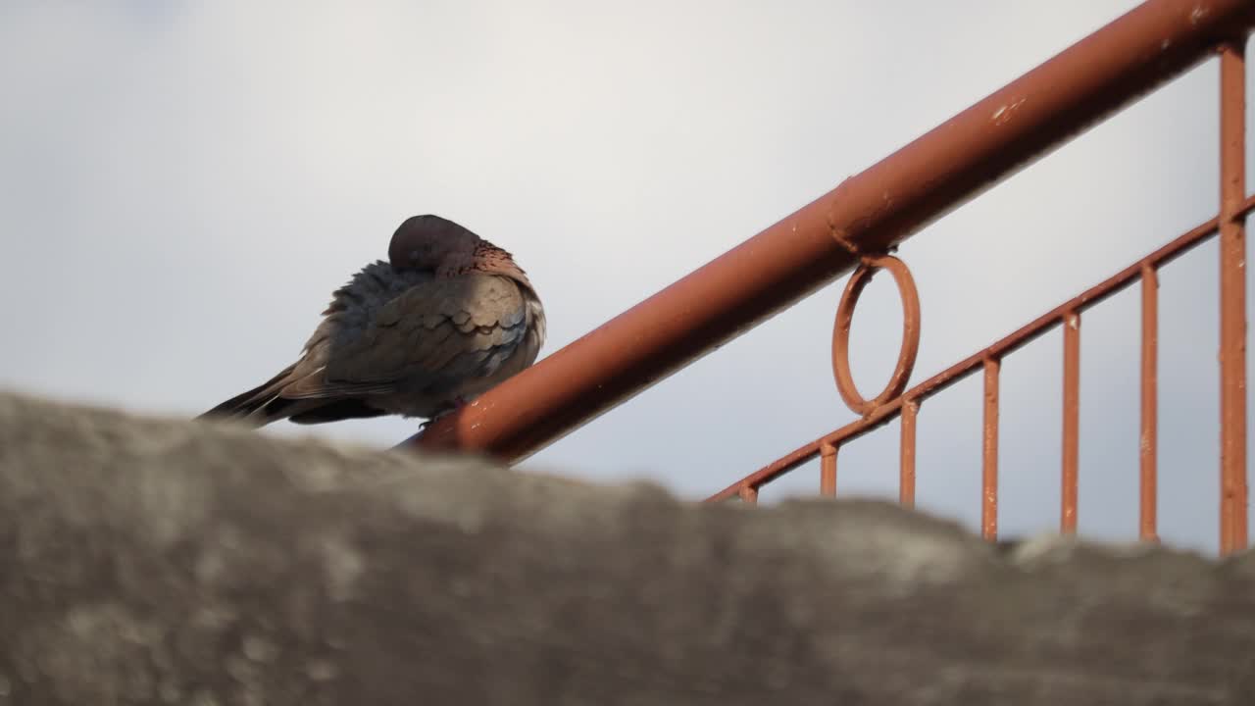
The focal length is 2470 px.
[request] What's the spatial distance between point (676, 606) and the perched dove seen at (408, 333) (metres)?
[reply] 0.772 metres
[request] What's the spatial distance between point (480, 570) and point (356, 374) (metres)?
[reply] 0.756 metres
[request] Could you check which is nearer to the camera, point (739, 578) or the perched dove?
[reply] point (739, 578)
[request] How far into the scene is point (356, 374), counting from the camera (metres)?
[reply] 1.516 metres
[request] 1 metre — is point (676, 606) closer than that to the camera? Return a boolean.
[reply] true
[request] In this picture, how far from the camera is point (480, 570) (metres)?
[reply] 0.772 metres
